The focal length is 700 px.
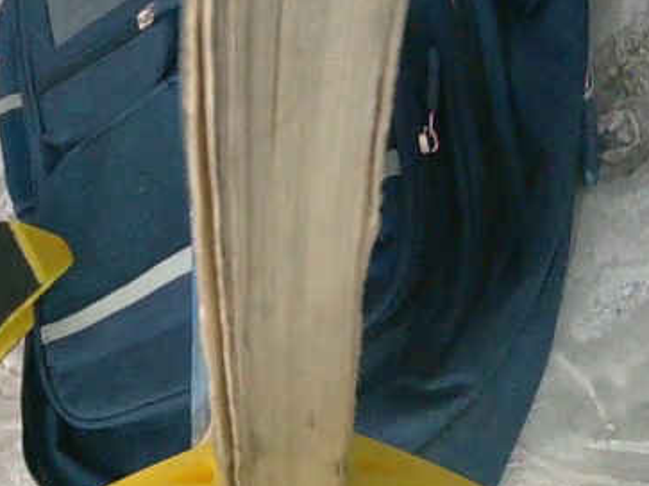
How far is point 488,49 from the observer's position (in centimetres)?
26.5

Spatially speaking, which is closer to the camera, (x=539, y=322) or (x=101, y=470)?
(x=539, y=322)

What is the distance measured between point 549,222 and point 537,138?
0.032m

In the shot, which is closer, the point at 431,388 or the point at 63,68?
the point at 431,388

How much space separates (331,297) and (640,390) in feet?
0.681

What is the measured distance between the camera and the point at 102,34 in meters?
0.397

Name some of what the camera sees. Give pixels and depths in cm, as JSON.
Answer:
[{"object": "thick colourful paperback book", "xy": [295, 138], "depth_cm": 5.8}]

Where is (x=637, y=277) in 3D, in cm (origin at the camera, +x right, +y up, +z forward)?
(10.5, -1.1, 24.4)

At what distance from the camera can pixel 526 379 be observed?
257mm

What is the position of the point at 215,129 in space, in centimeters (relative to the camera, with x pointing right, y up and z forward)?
(-0.9, 0.9, 5.6)

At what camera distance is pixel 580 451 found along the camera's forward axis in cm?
24.6

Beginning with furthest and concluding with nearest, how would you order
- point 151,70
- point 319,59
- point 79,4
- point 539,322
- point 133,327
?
1. point 79,4
2. point 151,70
3. point 133,327
4. point 539,322
5. point 319,59

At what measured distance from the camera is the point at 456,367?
26.4 cm

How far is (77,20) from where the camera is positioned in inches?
16.30

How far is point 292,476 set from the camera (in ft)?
0.214

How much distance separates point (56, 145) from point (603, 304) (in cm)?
31.3

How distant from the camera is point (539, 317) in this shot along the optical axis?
25.6cm

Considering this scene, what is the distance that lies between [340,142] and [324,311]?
15 mm
